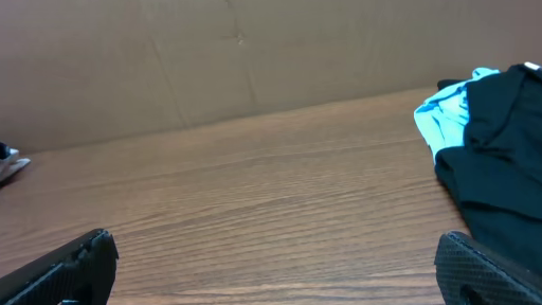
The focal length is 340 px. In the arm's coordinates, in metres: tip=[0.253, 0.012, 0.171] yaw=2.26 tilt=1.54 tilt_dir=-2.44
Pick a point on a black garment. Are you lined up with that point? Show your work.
Black garment: at (528, 177)
Spot straight below the gripper: below the image
Gap right in the image ~ 0.203 m
Gap up in the image ~ 0.190 m
Image right, in the arm's axes = (cos(yaw), sin(yaw)) = (cos(2.26), sin(2.26)) = (-0.636, 0.772)
Image up, in the arm's axes = (-sin(yaw), cos(yaw)) = (-0.772, -0.636)
Move = gap right * image right + gap up * image up = 0.203 * (-0.636, 0.772) + 0.190 * (-0.772, -0.636) = (-0.276, 0.036) m
Target = tip + move = (0.253, 0.012) + (-0.276, 0.036) = (-0.023, 0.048) m
Length of the move = sqrt((-0.276)**2 + 0.036**2) = 0.278 m
Lined up (within 0.02 m)? 0.278 >= 0.02, so no
